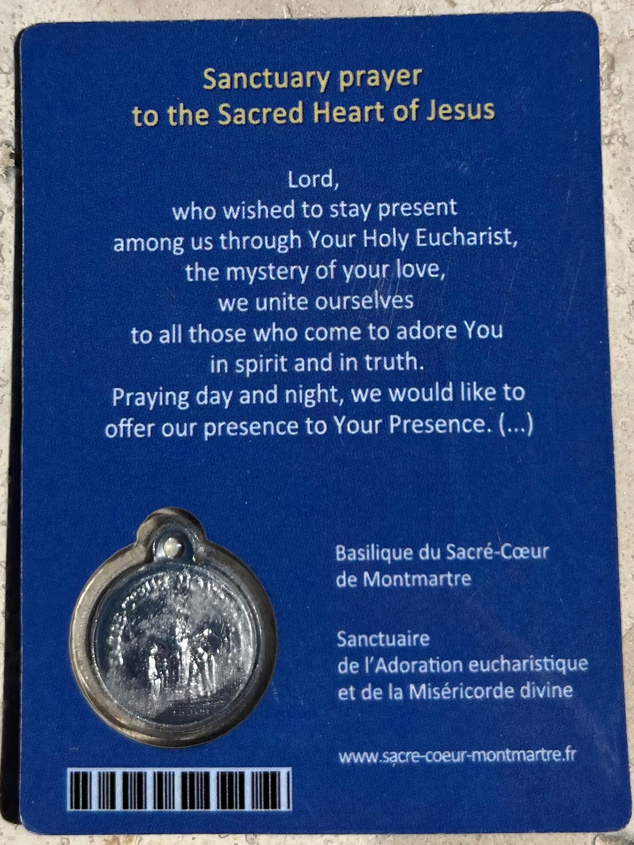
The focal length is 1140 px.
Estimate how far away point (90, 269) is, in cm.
11.8
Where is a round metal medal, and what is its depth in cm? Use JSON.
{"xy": [173, 636], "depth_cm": 11.5}
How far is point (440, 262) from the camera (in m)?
0.117
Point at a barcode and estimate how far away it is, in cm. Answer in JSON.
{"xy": [178, 790], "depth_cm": 11.6}
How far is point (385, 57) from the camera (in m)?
0.119
